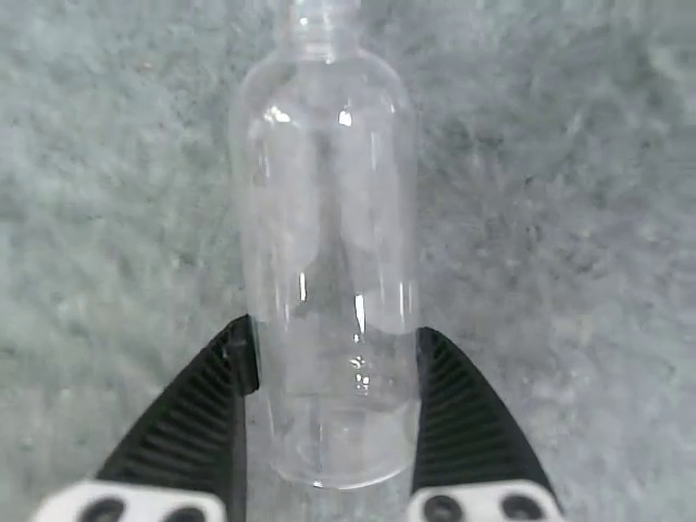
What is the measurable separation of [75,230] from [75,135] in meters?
0.028

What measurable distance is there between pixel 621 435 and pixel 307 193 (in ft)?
0.468

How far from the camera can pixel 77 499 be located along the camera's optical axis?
2.87 inches

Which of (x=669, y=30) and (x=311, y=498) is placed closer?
(x=669, y=30)

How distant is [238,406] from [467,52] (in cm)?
11.0

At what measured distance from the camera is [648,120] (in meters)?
0.144

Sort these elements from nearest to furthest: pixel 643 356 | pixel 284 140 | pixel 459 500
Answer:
1. pixel 459 500
2. pixel 284 140
3. pixel 643 356

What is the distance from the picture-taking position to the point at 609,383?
0.558ft

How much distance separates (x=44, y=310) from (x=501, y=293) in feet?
0.482

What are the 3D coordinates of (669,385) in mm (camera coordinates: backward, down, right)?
(-171, 43, 108)

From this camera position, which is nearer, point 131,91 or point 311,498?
point 131,91

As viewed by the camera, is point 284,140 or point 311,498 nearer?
point 284,140

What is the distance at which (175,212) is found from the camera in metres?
0.148

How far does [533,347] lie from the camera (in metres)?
0.165

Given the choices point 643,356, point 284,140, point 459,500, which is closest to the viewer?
point 459,500

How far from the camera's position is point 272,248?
0.135 meters

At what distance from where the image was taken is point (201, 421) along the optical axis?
95 millimetres

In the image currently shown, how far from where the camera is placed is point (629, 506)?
187 millimetres

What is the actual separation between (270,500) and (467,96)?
6.20 inches

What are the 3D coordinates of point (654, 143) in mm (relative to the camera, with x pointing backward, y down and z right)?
(-146, -35, 88)

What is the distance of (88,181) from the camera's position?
0.476 ft

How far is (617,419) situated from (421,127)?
0.406 ft

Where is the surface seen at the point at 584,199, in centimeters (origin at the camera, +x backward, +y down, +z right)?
(-15.1, -1.9, 6.9)
